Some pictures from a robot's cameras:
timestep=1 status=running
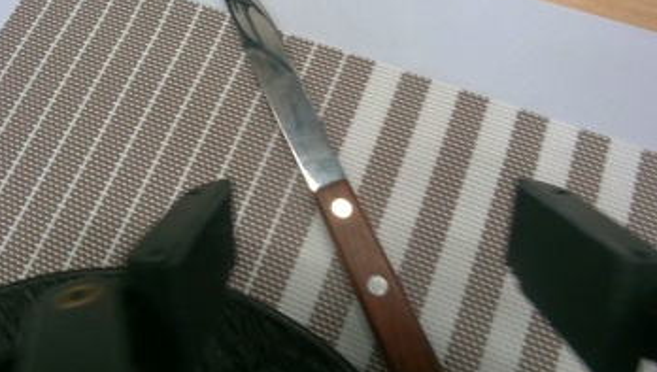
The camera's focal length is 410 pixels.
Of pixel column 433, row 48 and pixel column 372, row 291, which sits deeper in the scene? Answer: As for pixel column 433, row 48 and pixel column 372, row 291, the farther away is pixel column 433, row 48.
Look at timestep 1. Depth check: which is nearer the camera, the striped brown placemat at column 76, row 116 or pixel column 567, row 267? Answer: Of the striped brown placemat at column 76, row 116 and pixel column 567, row 267, the one in front from the camera's view is pixel column 567, row 267.
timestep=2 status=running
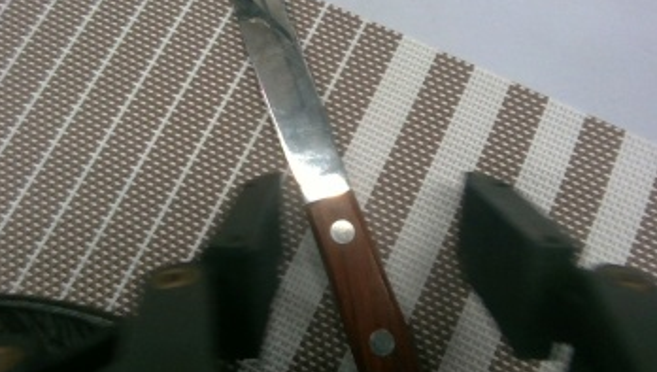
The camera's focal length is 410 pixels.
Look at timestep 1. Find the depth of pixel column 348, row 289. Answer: Measured from the camera, pixel column 348, row 289 is 13.7 cm away.
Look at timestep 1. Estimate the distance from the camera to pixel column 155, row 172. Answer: Seen from the camera, pixel column 155, row 172 lies at a depth of 15.1 cm.
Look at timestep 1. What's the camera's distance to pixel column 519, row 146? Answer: The depth at pixel column 519, row 146 is 14.7 cm.
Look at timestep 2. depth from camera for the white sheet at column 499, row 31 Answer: The estimated depth of the white sheet at column 499, row 31 from the camera is 11.9 cm.
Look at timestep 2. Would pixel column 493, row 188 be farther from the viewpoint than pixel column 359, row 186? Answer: No
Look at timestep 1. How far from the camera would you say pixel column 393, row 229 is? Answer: The camera is separated from pixel column 393, row 229 by 14.1 cm.
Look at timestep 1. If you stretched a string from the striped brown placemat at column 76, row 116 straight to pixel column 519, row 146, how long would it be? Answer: The distance from the striped brown placemat at column 76, row 116 to pixel column 519, row 146 is 16.7 cm.
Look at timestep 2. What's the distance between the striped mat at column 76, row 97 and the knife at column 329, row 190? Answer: The actual distance between the striped mat at column 76, row 97 and the knife at column 329, row 190 is close to 8.0 cm.
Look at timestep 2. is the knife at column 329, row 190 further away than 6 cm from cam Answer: Yes
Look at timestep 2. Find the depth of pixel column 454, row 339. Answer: Pixel column 454, row 339 sits 10.3 cm from the camera.
